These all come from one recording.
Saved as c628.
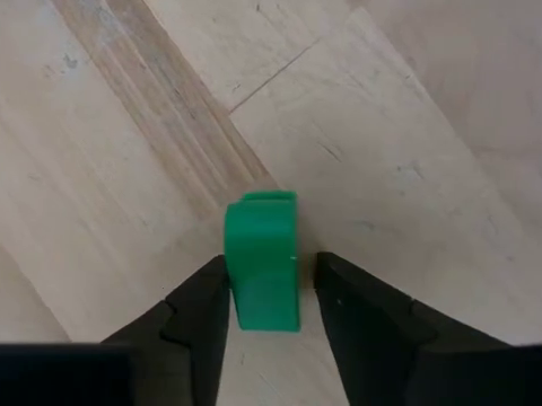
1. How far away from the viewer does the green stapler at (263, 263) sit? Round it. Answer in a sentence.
The green stapler at (263, 263) appears at a camera distance of 9 centimeters.
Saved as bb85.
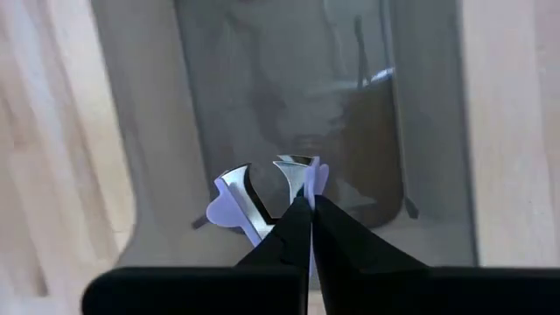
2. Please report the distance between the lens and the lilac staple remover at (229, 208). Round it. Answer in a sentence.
The distance between the lens and the lilac staple remover at (229, 208) is 13 centimeters.
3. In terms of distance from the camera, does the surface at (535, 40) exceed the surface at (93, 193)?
No.
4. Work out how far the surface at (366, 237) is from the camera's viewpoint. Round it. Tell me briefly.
The depth of the surface at (366, 237) is 7 centimeters.
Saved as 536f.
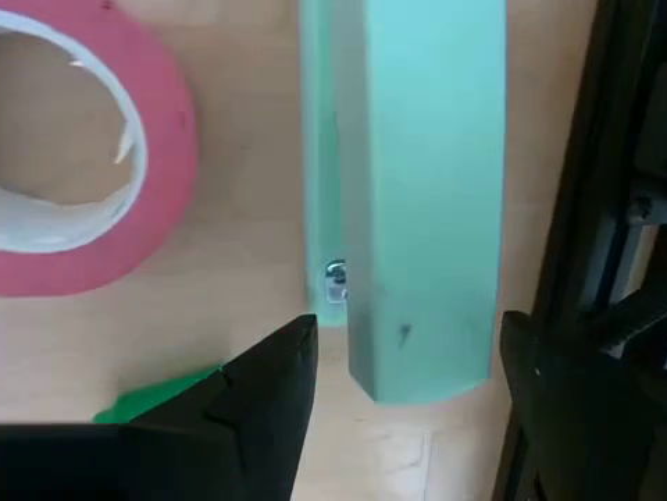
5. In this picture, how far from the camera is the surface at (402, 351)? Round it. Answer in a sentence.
In camera coordinates, the surface at (402, 351) has a depth of 10 centimeters.
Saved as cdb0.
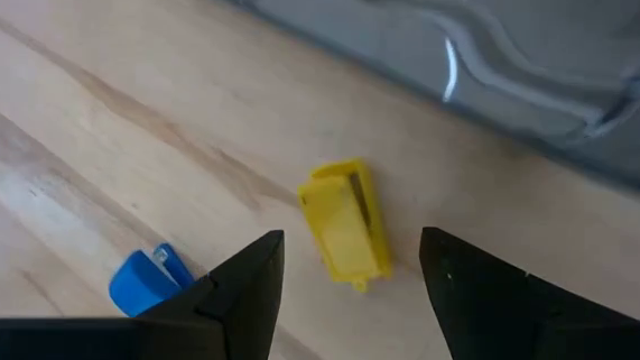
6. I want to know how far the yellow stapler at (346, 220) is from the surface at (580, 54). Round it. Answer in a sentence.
As the crow flies, the yellow stapler at (346, 220) to the surface at (580, 54) is 8 centimeters.
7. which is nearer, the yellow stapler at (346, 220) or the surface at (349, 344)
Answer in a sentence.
Between the yellow stapler at (346, 220) and the surface at (349, 344), the one closer to the camera is the yellow stapler at (346, 220).
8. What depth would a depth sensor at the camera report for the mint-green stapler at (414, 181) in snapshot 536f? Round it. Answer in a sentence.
The distance between the lens and the mint-green stapler at (414, 181) in snapshot 536f is 9 centimeters.
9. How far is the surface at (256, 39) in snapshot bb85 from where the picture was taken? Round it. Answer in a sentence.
From the lens, the surface at (256, 39) in snapshot bb85 is about 17 centimeters away.
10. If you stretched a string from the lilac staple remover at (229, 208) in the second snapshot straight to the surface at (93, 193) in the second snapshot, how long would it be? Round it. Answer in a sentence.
Measured in 3D, the distance from the lilac staple remover at (229, 208) in the second snapshot to the surface at (93, 193) in the second snapshot is 15 centimeters.
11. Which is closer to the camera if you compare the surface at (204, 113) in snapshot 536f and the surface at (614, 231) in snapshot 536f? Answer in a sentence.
In the comparison between the surface at (204, 113) in snapshot 536f and the surface at (614, 231) in snapshot 536f, the closer to the camera is the surface at (204, 113) in snapshot 536f.
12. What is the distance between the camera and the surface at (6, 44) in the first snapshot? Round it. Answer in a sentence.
The scene depth at the surface at (6, 44) in the first snapshot is 9 centimeters.
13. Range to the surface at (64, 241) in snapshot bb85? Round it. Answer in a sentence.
The camera sees the surface at (64, 241) in snapshot bb85 at a depth of 24 centimeters.
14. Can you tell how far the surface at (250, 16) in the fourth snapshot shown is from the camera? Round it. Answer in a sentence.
The surface at (250, 16) in the fourth snapshot shown sits 14 centimeters from the camera.
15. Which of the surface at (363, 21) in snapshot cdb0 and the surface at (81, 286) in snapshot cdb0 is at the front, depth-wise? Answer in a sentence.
Looking at the surface at (363, 21) in snapshot cdb0 and the surface at (81, 286) in snapshot cdb0, the camera sits closer to the surface at (363, 21) in snapshot cdb0.
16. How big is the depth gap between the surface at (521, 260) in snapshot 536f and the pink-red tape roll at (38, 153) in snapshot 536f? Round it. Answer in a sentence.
Along the optical axis, the surface at (521, 260) in snapshot 536f is offset behind the pink-red tape roll at (38, 153) in snapshot 536f by 6 centimeters.
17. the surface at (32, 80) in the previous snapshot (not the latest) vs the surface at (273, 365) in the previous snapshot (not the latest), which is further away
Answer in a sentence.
Of the two, the surface at (32, 80) in the previous snapshot (not the latest) and the surface at (273, 365) in the previous snapshot (not the latest), the farther is the surface at (32, 80) in the previous snapshot (not the latest).
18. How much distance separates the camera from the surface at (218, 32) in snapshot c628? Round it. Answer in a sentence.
Measured from the camera, the surface at (218, 32) in snapshot c628 is 9 centimeters away.
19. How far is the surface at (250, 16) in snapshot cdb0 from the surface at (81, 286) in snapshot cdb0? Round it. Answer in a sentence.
distance from the surface at (250, 16) in snapshot cdb0 to the surface at (81, 286) in snapshot cdb0 is roughly 16 centimeters
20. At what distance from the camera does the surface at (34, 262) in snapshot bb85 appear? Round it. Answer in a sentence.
Along the camera's viewing axis, the surface at (34, 262) in snapshot bb85 is 25 centimeters out.
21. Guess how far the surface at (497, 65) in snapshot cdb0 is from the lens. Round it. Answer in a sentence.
Seen from the camera, the surface at (497, 65) in snapshot cdb0 lies at a depth of 11 centimeters.
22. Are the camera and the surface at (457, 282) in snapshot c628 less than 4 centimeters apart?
No.
